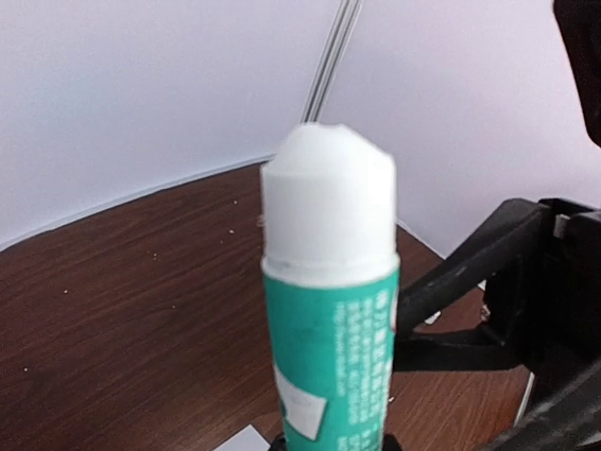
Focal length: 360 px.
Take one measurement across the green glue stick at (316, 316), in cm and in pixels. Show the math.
Physical size ≈ 2.0 cm
Opposite edges: (267, 317), (393, 315)
Size in pixels = √((393 - 267)² + (317 - 315)²) = 126 px
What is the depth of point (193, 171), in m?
0.667
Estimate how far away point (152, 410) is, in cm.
32.9
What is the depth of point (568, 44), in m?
0.072
